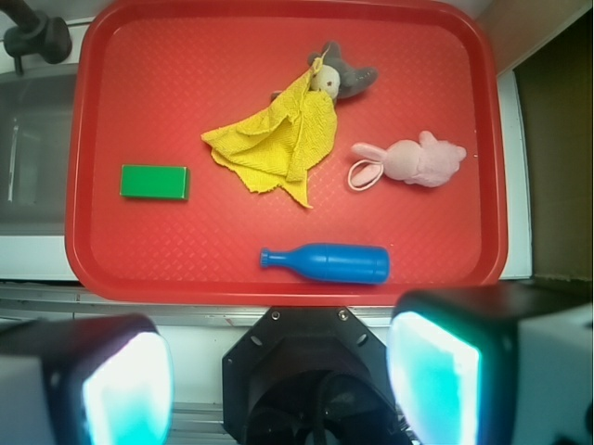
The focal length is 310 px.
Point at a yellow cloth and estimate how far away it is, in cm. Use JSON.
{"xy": [277, 145], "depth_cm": 26.8}
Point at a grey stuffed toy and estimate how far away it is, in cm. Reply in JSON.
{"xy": [345, 78], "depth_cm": 25.8}
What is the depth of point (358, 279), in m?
0.26
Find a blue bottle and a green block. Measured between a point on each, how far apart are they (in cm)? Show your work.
Blue bottle: pixel (326, 263), depth ≈ 25.8 cm
Green block: pixel (154, 181), depth ≈ 27.1 cm
Offset in the image plane ≈ 16.7 cm
Depth offset = 27.1 - 25.8 = 1.3 cm
Total distance = √(offset in the image plane² + depth offset²) = √(16.7² + 1.3²) = 16.8 cm
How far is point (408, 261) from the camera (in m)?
0.28
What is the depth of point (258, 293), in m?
0.27
